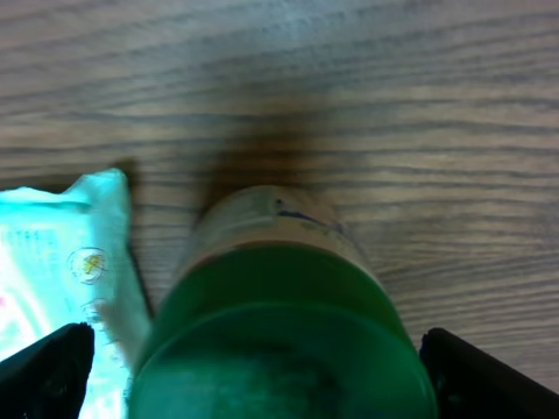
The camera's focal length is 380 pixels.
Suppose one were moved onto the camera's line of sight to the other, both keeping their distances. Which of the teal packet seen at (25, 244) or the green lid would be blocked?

the teal packet

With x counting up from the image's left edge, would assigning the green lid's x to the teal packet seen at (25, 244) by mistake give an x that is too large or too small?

too large

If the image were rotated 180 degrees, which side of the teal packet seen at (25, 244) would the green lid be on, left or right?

left

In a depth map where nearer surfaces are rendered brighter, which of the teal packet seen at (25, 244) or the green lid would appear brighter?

the green lid

